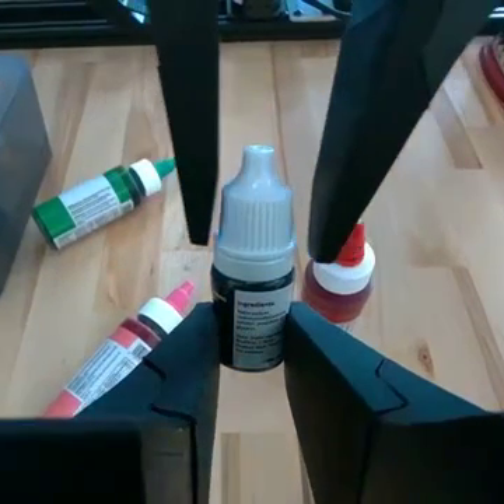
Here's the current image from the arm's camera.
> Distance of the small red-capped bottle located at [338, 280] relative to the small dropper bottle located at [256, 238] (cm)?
13.4 cm
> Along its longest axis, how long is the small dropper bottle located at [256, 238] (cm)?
4.8 cm
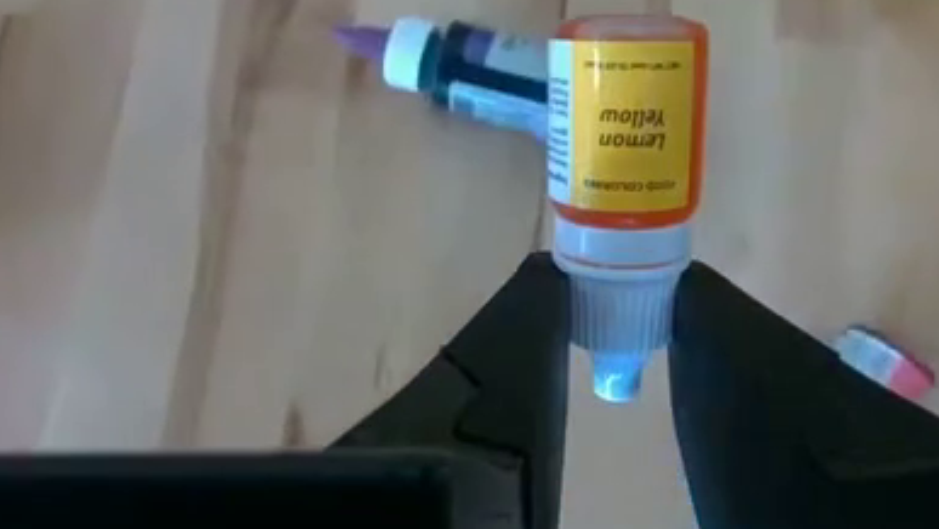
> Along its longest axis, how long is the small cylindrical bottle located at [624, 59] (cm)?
4.8 cm
